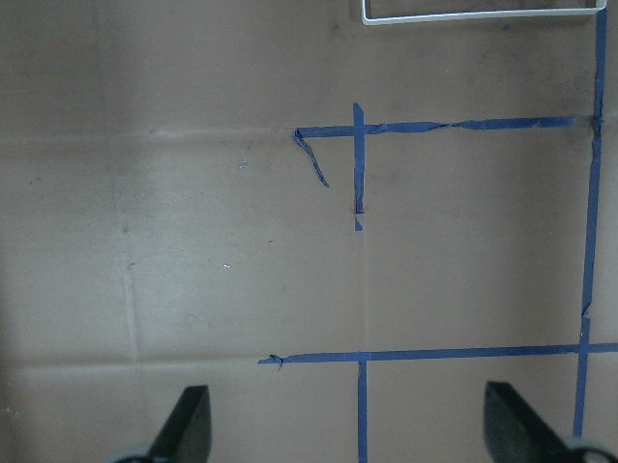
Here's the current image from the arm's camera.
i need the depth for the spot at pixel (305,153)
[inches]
18.0 inches

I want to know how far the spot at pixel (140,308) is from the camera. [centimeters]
48.5 centimeters

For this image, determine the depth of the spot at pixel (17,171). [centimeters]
46.2 centimeters

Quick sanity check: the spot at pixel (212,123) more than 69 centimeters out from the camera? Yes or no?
No

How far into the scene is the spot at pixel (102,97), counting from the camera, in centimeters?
44.9 centimeters

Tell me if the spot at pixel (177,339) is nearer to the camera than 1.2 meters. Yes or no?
Yes

